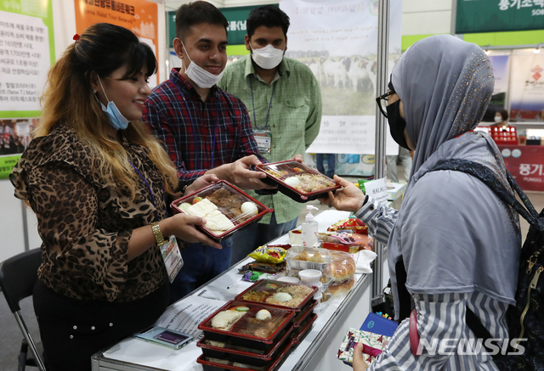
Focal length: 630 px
In this picture, how far from the camera is the black face mask seen at column 397, row 124? Answer in a sentence. The black face mask seen at column 397, row 124 is at a depth of 1.44 m.
Need the farther of the red food tray lid seen at column 223, row 206 and the point at column 427, row 289 from the camera. Answer in a sentence. Between the red food tray lid seen at column 223, row 206 and the point at column 427, row 289, the more distant from the lens is the red food tray lid seen at column 223, row 206.
How far does the camera sit from the blue face mask seen at column 113, row 113? Answer in a sentence. The z-distance from the camera to the blue face mask seen at column 113, row 113 is 1.61 m.
